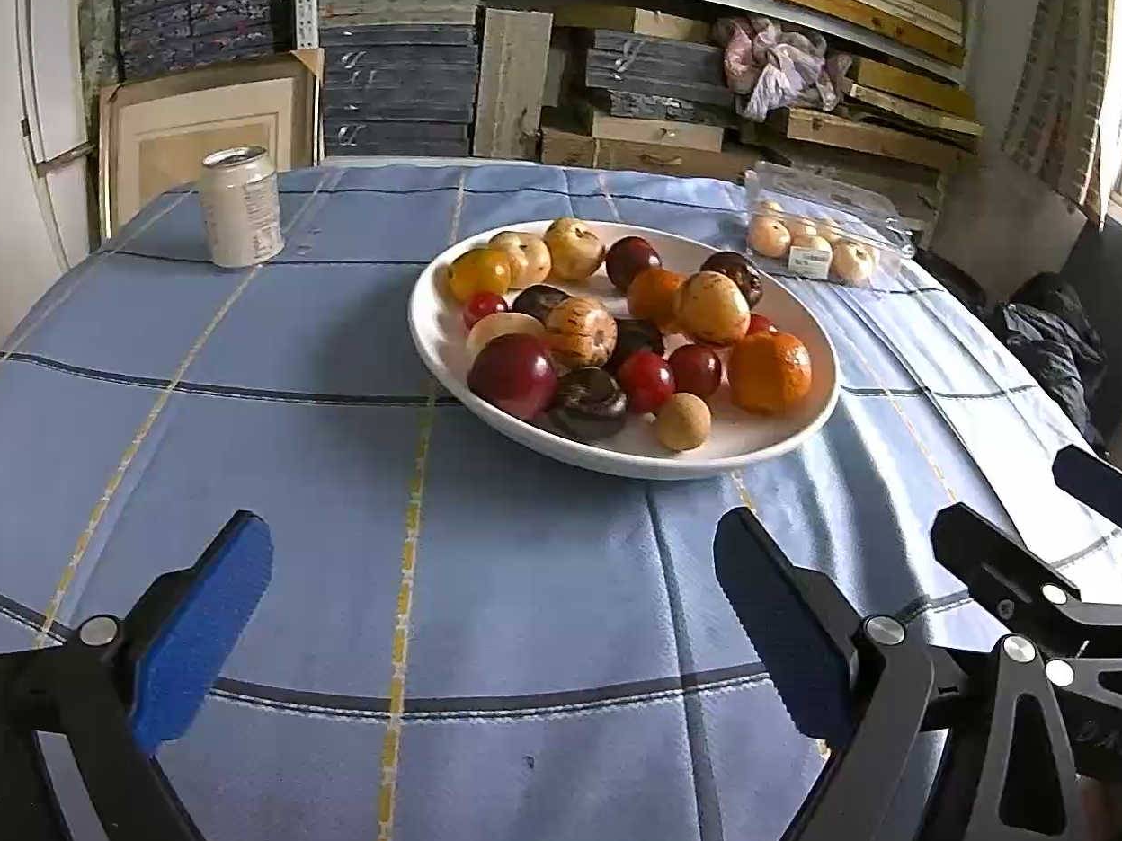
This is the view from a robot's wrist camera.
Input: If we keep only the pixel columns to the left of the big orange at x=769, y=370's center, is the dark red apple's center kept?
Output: yes
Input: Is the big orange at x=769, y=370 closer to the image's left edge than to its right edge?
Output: no
